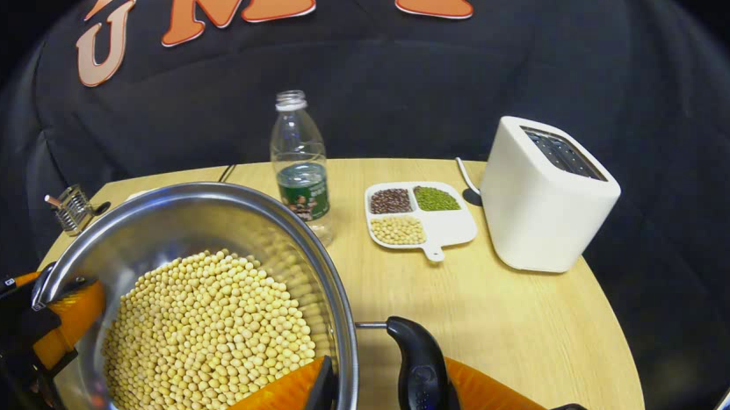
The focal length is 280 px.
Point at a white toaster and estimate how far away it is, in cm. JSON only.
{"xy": [545, 195], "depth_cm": 25.0}
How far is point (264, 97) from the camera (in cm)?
48.5
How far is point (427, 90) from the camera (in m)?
0.508
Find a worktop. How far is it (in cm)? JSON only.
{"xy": [514, 327], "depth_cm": 26.5}
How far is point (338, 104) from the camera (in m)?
0.526
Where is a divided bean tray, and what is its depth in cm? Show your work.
Position in the image: (417, 216)
Edges: (367, 225), (474, 219)
Size in pixels = √((474 − 367)² + (225 − 219)²) = 107 px
True size ≈ 15.4 cm
Depth = focal length × true size ÷ size in pixels = 280 × 15.4 ÷ 107 = 40.3 cm
